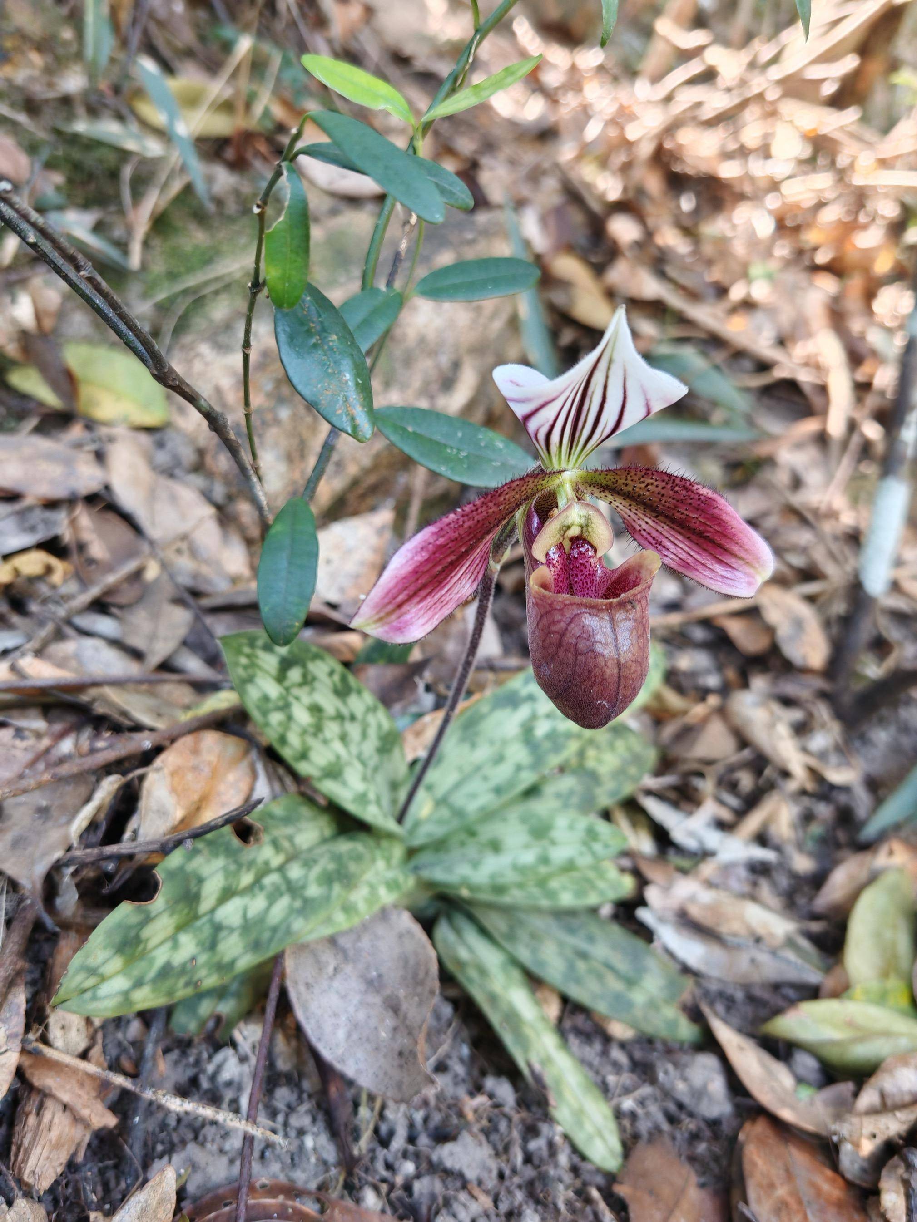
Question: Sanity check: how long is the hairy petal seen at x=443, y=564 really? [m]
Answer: 0.061 metres

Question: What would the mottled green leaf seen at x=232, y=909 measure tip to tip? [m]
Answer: 0.101 metres

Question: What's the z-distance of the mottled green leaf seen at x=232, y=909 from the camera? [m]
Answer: 0.265 metres

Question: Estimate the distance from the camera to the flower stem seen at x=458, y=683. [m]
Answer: 0.295 metres

